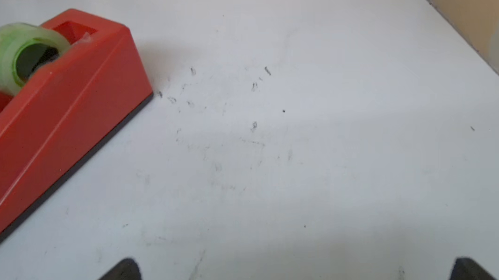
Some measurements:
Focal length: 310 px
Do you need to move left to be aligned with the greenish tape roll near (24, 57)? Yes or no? Yes
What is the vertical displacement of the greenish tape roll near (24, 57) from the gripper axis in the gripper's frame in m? 0.023 m up
